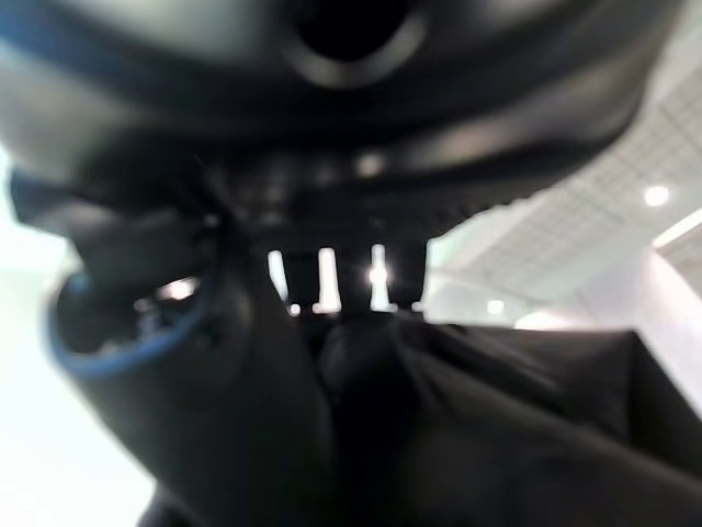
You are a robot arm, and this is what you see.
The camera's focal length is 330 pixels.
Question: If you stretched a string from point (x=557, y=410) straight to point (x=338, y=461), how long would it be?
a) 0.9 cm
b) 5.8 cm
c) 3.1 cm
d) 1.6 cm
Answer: b)

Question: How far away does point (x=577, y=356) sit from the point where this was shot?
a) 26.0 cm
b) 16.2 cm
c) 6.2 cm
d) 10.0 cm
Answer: d)

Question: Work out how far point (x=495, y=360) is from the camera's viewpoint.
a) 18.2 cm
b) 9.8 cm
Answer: b)

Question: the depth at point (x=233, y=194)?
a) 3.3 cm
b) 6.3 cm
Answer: b)

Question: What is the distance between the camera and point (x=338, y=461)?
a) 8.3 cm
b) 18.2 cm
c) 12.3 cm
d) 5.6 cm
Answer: a)

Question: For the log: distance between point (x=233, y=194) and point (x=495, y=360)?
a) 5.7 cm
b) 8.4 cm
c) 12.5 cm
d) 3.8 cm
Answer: b)

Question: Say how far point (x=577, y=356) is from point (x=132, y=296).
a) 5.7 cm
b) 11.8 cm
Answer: b)

